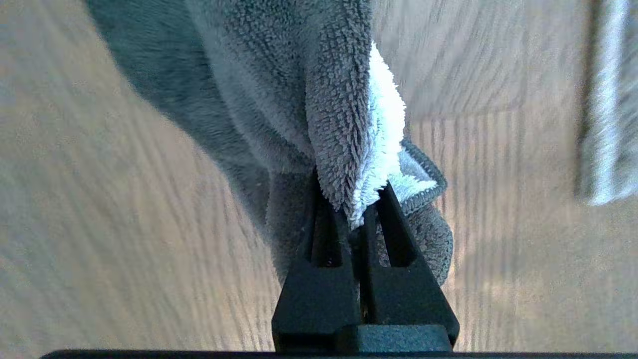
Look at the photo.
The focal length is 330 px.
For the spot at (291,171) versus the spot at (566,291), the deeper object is the spot at (566,291).
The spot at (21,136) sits 5.9 inches from the camera.
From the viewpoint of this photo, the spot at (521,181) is 6.3 inches away.
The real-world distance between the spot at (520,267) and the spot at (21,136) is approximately 10.2 inches.
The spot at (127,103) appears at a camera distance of 5.7 inches.
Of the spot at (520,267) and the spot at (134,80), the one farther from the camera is the spot at (520,267).
